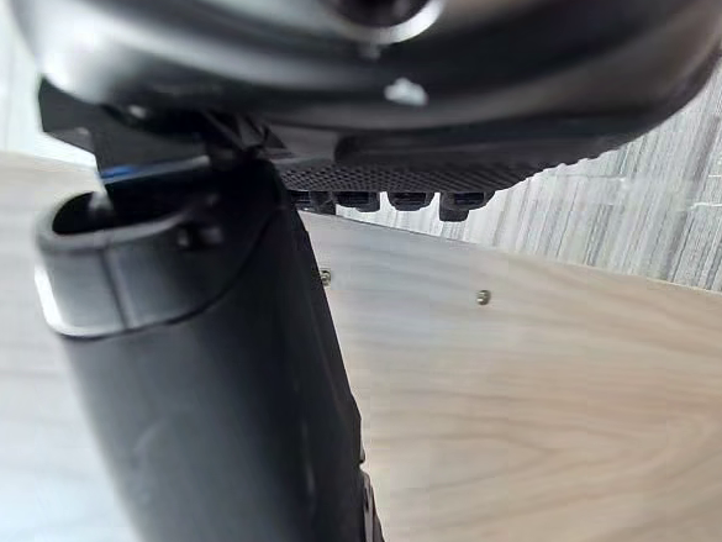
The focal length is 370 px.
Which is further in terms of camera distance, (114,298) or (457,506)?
(457,506)

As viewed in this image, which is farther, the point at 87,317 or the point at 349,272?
the point at 349,272

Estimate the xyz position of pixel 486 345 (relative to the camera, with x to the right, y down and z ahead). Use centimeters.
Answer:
(6.7, 4.0, 19.9)

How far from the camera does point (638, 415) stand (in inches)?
10.09

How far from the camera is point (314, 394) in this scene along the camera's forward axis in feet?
0.205

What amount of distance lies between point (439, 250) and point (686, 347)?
0.226 m

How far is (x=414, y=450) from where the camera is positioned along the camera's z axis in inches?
7.40

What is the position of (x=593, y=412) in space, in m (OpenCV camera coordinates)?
(0.147, 0.090, 0.237)

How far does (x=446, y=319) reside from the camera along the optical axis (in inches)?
7.38

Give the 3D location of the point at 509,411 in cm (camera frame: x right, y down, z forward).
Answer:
(8.3, 8.0, 21.0)

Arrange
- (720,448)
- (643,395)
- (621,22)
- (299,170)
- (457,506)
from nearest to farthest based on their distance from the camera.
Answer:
(621,22), (299,170), (457,506), (643,395), (720,448)

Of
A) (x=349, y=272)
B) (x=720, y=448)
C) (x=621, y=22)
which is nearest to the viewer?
(x=621, y=22)

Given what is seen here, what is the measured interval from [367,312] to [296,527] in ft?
0.376

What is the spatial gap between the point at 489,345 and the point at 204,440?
175 millimetres

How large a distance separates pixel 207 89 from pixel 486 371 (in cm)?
19.3

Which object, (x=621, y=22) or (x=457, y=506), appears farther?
(x=457, y=506)

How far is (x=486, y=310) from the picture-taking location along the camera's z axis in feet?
0.645

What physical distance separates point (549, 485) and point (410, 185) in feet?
0.775

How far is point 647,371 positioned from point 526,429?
108 mm

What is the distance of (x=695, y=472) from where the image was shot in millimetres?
297

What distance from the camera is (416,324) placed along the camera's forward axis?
0.181 metres

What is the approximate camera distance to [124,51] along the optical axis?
4.4 cm

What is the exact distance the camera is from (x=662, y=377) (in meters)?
0.262
